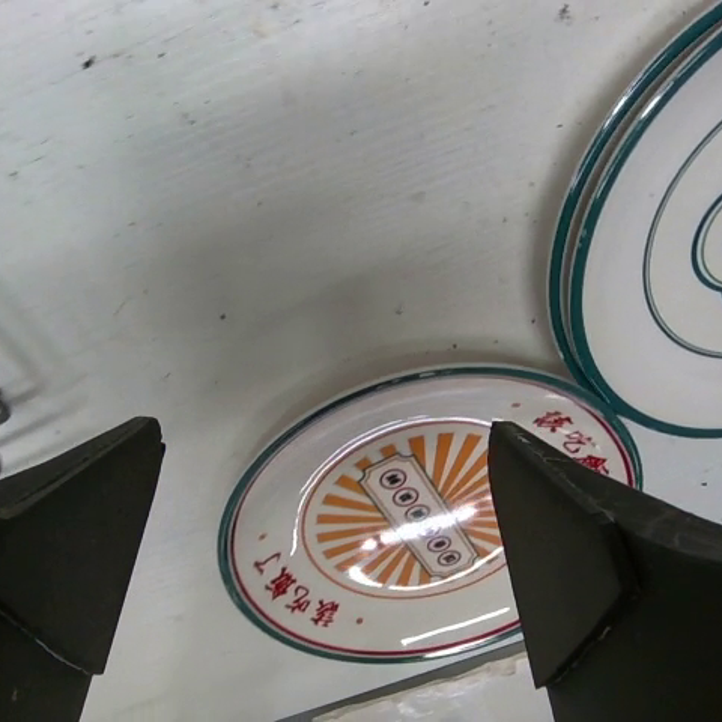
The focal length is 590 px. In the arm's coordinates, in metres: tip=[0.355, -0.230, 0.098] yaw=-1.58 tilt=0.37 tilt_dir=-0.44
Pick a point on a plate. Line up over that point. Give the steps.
Plate: at (703, 297)
Going straight down, the gripper lands at: (293, 294)
Gap right in the image ≈ 0.173 m
Gap up in the image ≈ -0.013 m
Image right, in the arm's axes = (cos(yaw), sin(yaw)) = (cos(-1.58), sin(-1.58)) = (-0.009, -1.000)
Image up, in the arm's axes = (-sin(yaw), cos(yaw)) = (1.000, -0.009)
Move = gap right × image right + gap up × image up = 0.173 × (-0.009, -1.000) + (-0.013) × (1.000, -0.009) = (-0.015, -0.173) m
New position = tip + move = (0.355, -0.230) + (-0.015, -0.173) = (0.340, -0.403) m
Length of the move = √((-0.015)² + (-0.173)²) = 0.174 m
Lined up before moving (within 0.02 m)? 0.174 ≥ 0.02, so no
